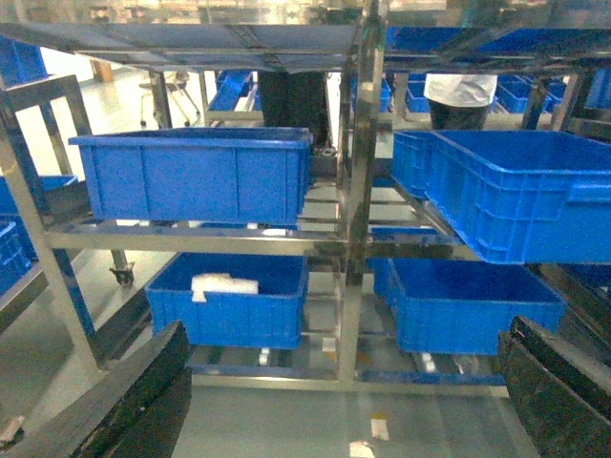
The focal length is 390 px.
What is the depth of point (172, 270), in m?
1.20
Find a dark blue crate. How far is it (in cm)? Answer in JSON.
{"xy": [525, 196], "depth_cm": 61.0}
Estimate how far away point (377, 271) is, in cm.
142.3
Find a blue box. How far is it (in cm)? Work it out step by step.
Location: (260, 320)
Endpoints: (147, 296), (303, 303)
Size in the image = √((303 − 147)² + (303 − 296)²) = 156 px
Physical size ≈ 42.1 cm
Depth = focal length × physical size / size in the image = 390 × 42.1 / 156 = 105.2 cm
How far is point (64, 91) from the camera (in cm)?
125.5
